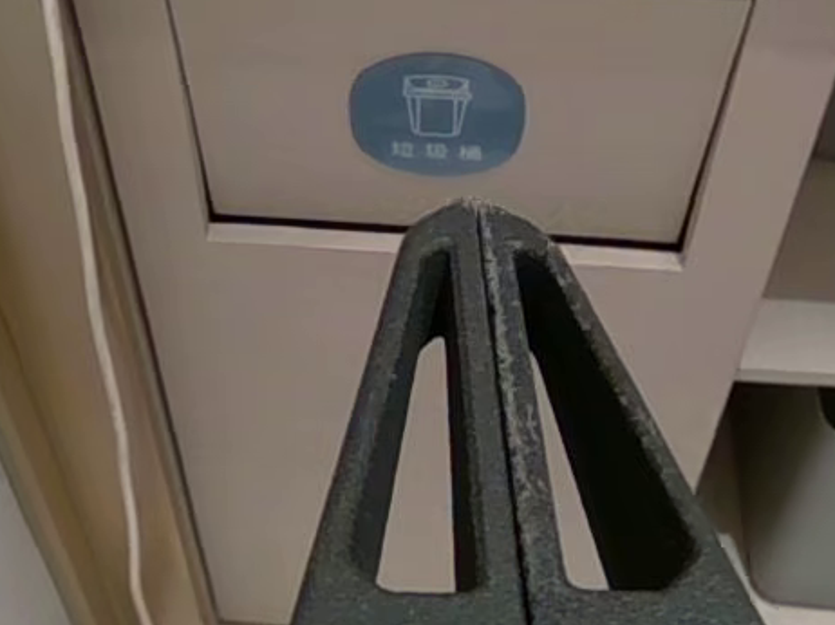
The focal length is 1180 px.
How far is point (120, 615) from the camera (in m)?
1.047
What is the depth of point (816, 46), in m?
0.609
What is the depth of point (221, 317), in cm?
82.3
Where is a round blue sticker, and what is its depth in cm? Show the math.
Location: (434, 98)
Endpoints: (349, 113), (525, 113)
Span in the image = 525 - 349 = 176 px
Physical span ≈ 10.1 cm
Depth = focal length * physical span / span in the image = 1180 * 10.1 / 176 = 67.7 cm
